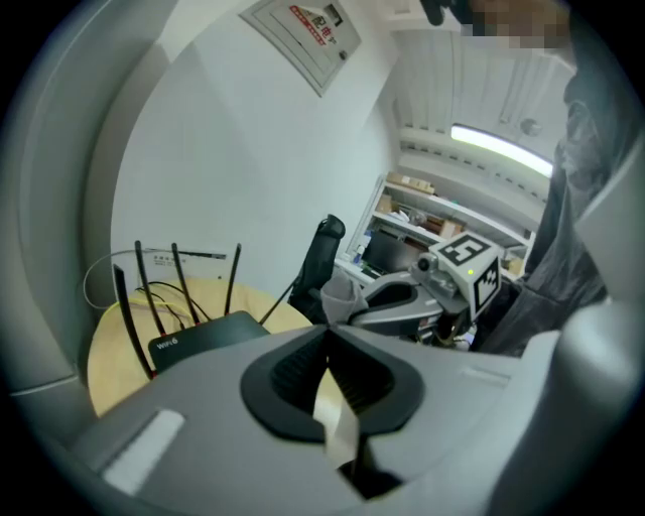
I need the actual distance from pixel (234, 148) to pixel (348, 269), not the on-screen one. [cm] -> It's about 130 cm.
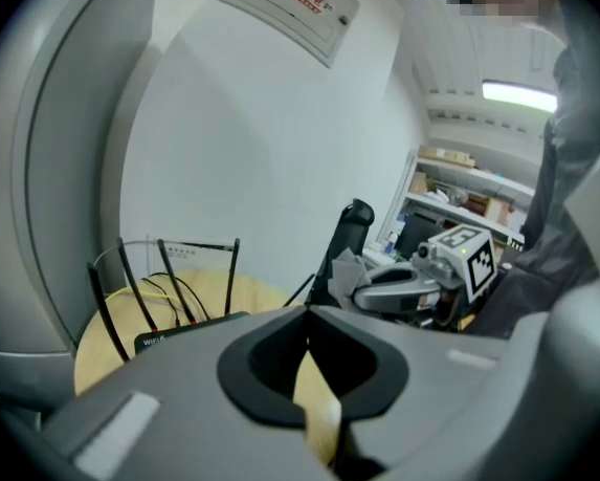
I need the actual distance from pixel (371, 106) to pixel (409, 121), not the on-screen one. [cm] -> It's about 118 cm.
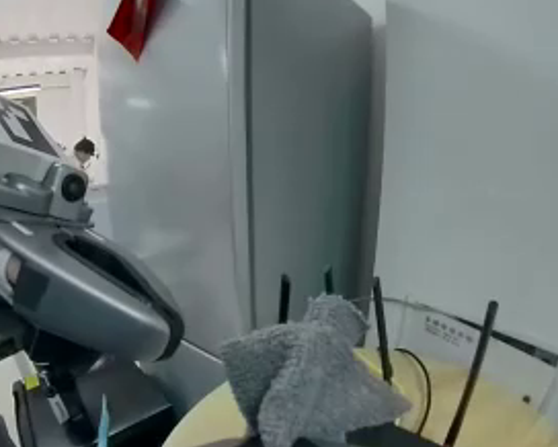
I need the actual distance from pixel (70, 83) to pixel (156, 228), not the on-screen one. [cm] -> It's about 550 cm.
